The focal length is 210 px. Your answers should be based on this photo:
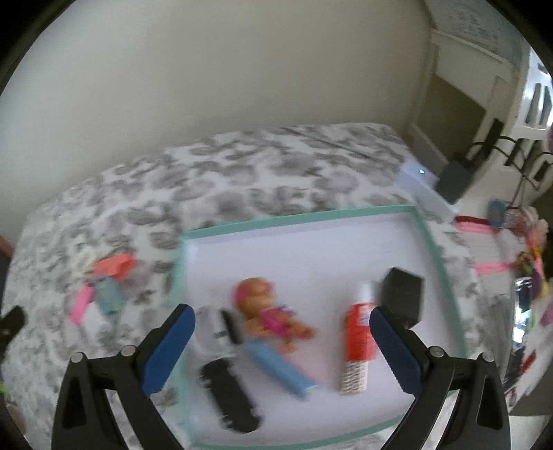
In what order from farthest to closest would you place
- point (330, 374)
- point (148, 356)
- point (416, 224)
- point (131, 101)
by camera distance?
point (131, 101) > point (416, 224) > point (330, 374) > point (148, 356)

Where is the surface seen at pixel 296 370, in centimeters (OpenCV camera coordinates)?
(1.2, 9.9, 14.6)

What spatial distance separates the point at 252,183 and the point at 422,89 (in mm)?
462

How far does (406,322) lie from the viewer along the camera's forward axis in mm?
164

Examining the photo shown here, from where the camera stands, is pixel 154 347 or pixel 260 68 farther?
pixel 260 68

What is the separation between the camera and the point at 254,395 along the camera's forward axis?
166 mm

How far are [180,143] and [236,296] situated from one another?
390mm

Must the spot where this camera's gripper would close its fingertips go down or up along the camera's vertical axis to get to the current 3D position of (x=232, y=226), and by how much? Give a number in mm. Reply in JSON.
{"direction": "up", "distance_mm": 56}

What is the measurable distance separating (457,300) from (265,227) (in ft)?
0.865

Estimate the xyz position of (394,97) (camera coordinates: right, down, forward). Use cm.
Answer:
(26.6, -34.1, 35.5)

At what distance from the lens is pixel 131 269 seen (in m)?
0.241

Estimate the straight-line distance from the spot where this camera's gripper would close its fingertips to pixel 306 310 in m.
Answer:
0.087

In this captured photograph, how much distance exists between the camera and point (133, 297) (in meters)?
0.221

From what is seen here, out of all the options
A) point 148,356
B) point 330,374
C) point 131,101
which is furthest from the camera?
point 131,101

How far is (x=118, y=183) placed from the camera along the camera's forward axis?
338 millimetres

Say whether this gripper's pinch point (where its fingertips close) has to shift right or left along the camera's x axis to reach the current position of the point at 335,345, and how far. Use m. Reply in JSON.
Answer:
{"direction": "right", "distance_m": 0.052}

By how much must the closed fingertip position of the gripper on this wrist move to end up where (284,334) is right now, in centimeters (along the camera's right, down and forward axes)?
(0.2, 4.0, 3.8)

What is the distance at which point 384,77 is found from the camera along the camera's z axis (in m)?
0.314

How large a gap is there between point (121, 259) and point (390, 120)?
613 mm

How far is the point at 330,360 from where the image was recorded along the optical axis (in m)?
0.180

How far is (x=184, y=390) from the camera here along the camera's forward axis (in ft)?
0.489

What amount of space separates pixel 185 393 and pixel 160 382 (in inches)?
5.03

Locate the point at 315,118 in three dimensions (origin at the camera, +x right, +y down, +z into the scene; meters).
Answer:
(0.077, -0.274, 0.403)

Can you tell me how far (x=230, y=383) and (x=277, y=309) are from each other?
0.259ft

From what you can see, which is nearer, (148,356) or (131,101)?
(148,356)

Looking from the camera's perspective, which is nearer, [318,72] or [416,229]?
[416,229]

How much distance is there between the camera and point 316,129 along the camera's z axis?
14.58 inches
